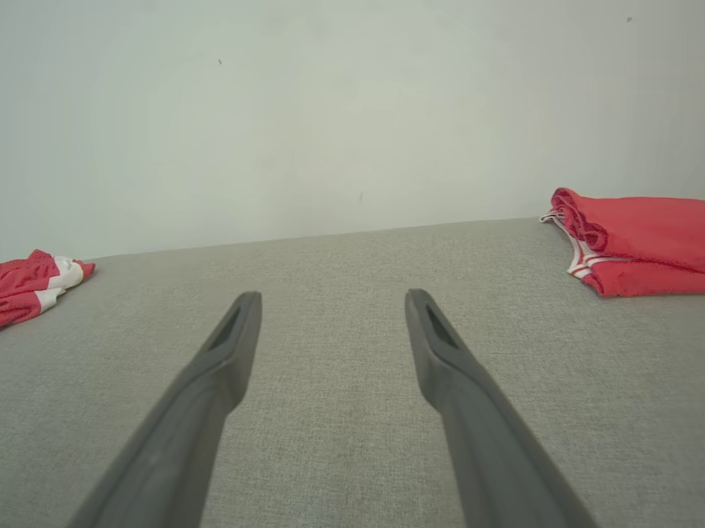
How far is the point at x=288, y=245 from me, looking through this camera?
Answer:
47.4 cm
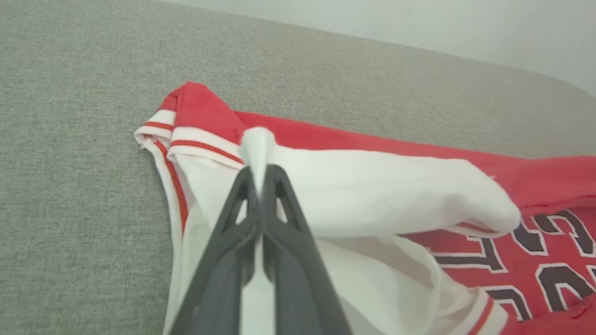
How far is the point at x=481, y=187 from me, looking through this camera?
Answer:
16.2 cm
